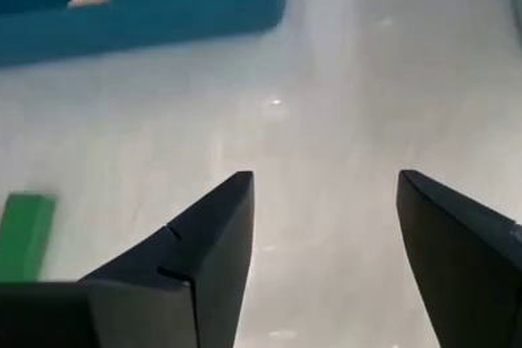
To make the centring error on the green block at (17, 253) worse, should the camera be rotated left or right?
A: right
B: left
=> A
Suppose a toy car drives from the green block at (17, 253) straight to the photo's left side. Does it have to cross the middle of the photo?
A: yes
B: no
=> B
